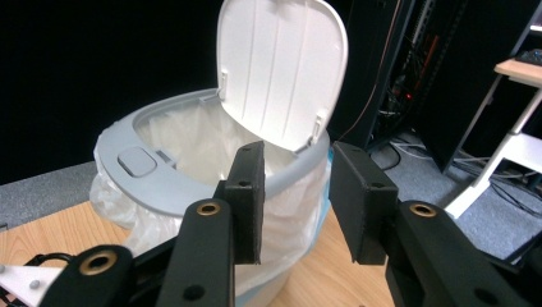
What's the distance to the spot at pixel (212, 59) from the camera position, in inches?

Somewhere near 53.7 in.

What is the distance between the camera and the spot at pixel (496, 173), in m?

Roughly 1.651 m.

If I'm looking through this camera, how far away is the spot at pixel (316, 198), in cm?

I'd estimate 29.5 cm.

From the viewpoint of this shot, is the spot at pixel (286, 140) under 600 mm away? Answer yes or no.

yes

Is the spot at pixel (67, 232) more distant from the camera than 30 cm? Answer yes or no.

yes

